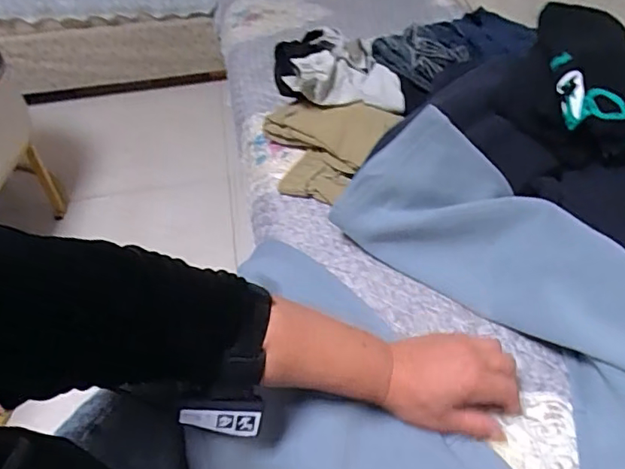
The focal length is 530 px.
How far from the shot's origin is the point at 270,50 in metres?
1.125

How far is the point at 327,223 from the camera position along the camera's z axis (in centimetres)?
68.8

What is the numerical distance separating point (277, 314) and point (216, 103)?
1.382 meters

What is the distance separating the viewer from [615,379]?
0.456 m

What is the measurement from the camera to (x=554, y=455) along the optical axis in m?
0.443

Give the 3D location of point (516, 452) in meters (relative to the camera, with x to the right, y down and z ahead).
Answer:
(0.180, 0.192, 0.456)

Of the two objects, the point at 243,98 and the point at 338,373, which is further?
the point at 243,98

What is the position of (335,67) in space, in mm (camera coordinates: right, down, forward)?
(36, -252, 813)

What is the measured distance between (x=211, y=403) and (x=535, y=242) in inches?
14.21

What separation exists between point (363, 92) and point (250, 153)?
229 mm

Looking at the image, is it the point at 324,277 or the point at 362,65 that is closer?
the point at 324,277

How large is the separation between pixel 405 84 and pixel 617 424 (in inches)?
22.15

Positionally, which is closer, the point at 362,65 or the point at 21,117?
the point at 362,65

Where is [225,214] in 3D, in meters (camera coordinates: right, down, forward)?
(-0.258, -0.060, 1.628)

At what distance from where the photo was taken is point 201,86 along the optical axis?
178.6cm

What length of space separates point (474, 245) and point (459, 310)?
0.077 meters

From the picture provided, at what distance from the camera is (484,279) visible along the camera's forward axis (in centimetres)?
57.3

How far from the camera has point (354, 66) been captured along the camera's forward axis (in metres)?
0.834

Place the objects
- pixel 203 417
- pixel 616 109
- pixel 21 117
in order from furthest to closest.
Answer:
pixel 21 117
pixel 616 109
pixel 203 417

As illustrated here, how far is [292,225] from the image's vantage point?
0.717 metres

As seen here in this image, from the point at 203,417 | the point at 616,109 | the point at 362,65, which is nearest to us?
the point at 203,417

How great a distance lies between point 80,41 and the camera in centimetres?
164.8

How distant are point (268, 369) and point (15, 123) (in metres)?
1.183
